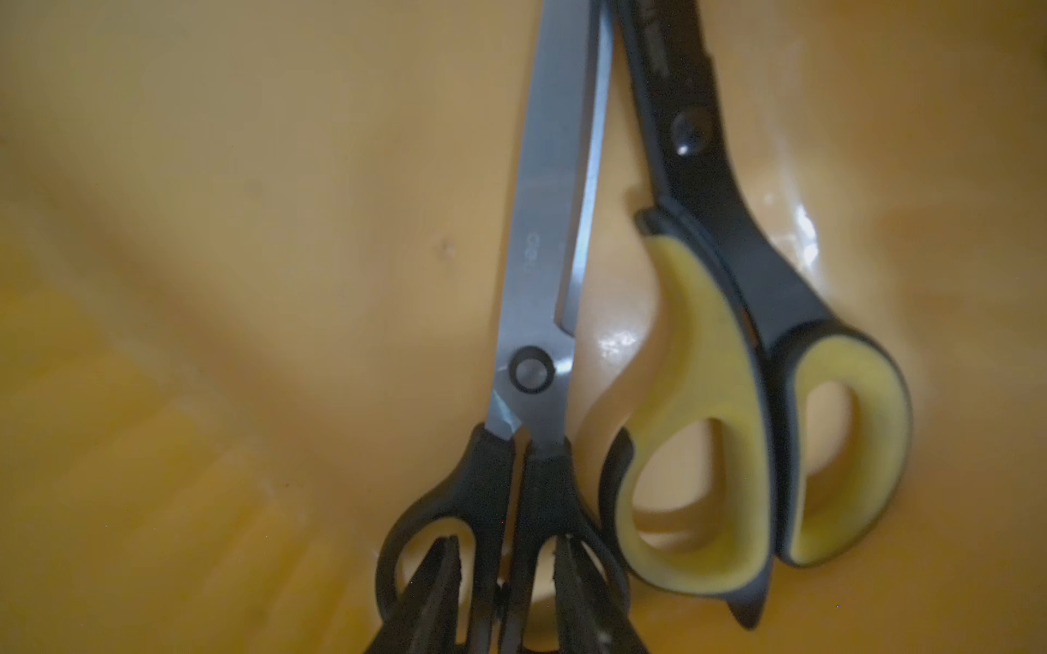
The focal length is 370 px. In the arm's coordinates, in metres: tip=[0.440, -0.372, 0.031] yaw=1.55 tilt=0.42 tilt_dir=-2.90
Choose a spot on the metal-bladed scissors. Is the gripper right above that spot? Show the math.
Metal-bladed scissors: at (572, 60)
Going straight down, the gripper lands at: (514, 541)
Offset right in the picture ≈ 0.014 m
Offset up in the picture ≈ 0.103 m
Picture right, in the arm's axes = (cos(yaw), sin(yaw)) = (cos(1.55), sin(1.55)) = (0.021, 1.000)
Picture up, in the arm's axes = (-sin(yaw), cos(yaw)) = (-1.000, 0.021)
Move = offset right × picture right + offset up × picture up = 0.014 × (0.021, 1.000) + 0.103 × (-1.000, 0.021) = (-0.103, 0.016) m
New position = tip + move = (0.440, -0.372) + (-0.103, 0.016) = (0.337, -0.356) m
Distance to move = √((-0.103)² + 0.016²) = 0.104 m
Lined up (within 0.02 m)? 0.104 ≥ 0.02, so no
